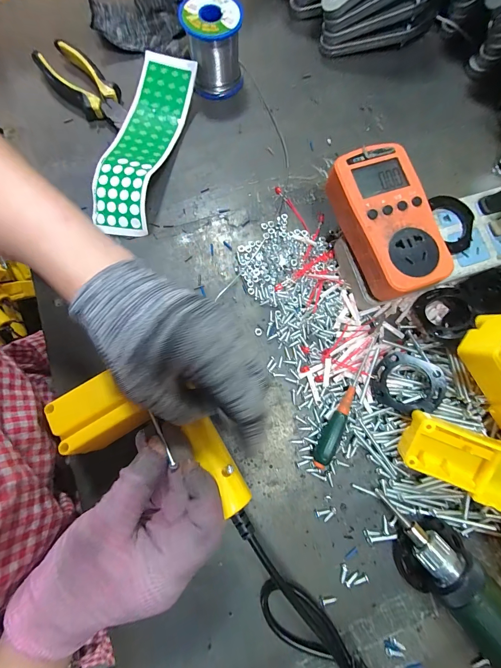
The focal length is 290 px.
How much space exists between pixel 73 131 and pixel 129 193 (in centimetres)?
13.7

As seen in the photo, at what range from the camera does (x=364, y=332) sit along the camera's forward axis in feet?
0.942

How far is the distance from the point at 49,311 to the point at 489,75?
1.941ft

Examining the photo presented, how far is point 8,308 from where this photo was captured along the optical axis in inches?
29.63

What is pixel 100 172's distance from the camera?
0.301 metres

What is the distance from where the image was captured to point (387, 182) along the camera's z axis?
0.814 ft

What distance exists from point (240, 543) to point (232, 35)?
1.623 feet

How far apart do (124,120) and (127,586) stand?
1.384 ft

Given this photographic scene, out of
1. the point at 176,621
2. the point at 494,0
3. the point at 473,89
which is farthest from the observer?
the point at 473,89

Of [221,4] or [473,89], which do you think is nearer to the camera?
[221,4]

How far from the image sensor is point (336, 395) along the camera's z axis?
276 millimetres

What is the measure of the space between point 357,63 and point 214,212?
0.941 feet

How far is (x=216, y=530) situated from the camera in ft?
0.561

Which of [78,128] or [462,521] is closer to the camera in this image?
[462,521]

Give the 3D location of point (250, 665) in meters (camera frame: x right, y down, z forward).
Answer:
(0.000, 0.265, 0.234)

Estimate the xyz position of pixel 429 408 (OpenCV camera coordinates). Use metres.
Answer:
(0.158, 0.066, 0.257)

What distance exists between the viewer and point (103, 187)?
0.986 feet

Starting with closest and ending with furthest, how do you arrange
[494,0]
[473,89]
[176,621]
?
[176,621], [494,0], [473,89]

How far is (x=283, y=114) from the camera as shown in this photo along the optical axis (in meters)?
0.357

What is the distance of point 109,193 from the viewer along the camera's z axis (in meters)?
0.301

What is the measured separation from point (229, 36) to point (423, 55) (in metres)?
0.267

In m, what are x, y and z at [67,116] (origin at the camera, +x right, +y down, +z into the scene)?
(-0.218, -0.259, 0.347)

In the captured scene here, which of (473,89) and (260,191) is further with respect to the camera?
(473,89)
